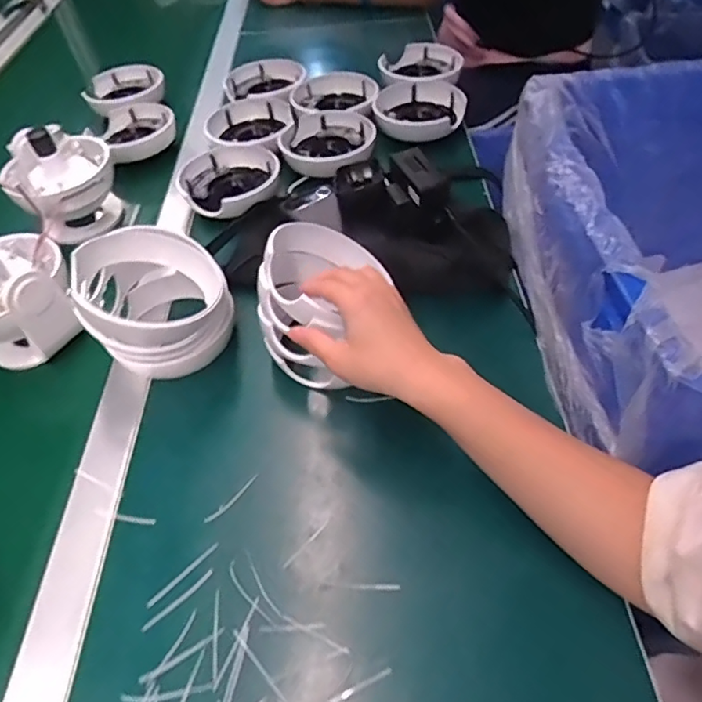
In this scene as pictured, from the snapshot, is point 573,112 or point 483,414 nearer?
point 483,414

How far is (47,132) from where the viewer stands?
0.600 m

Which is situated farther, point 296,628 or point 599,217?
point 599,217

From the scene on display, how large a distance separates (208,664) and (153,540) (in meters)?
0.097

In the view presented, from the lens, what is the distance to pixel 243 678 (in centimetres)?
33.2

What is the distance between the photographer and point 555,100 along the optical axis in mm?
532

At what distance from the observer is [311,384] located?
1.540 feet

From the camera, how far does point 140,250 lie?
18.80 inches

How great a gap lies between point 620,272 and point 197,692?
38.1cm

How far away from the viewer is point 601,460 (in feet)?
1.113

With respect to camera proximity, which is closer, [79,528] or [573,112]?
[79,528]

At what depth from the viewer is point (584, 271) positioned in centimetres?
43.1

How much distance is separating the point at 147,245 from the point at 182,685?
33.7cm

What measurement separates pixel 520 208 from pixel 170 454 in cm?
38.8

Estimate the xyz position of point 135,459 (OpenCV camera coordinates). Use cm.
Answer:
(-17.2, 8.7, 43.9)

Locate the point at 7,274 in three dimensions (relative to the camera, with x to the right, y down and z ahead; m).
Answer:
(-0.309, -0.069, 0.494)

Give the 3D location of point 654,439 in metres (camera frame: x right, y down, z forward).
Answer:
(0.197, 0.058, 0.356)

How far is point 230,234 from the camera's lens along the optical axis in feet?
2.043

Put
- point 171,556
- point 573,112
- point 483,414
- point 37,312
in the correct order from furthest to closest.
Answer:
point 573,112, point 37,312, point 171,556, point 483,414

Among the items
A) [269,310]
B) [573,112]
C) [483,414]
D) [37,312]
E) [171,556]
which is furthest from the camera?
[573,112]

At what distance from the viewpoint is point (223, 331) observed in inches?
19.51

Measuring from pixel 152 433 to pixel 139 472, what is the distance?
0.119 ft

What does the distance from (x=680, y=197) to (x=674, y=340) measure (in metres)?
0.434
